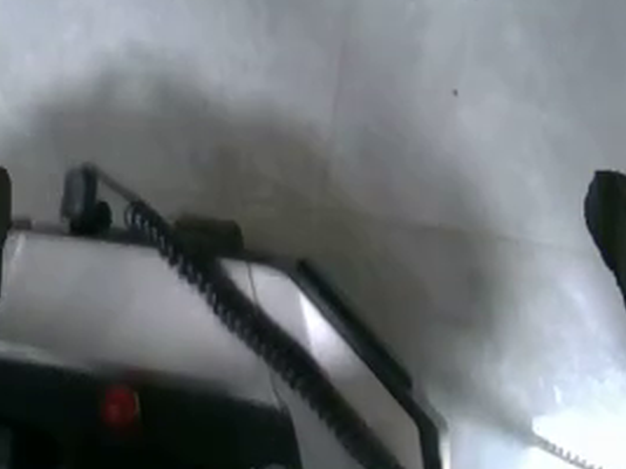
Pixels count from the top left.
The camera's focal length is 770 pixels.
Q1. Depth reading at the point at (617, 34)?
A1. 68.8 centimeters

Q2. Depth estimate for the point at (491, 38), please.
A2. 70.5 centimeters

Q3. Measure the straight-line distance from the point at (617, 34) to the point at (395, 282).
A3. 29.8 centimeters

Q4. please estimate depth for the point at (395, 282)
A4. 75.7 centimeters

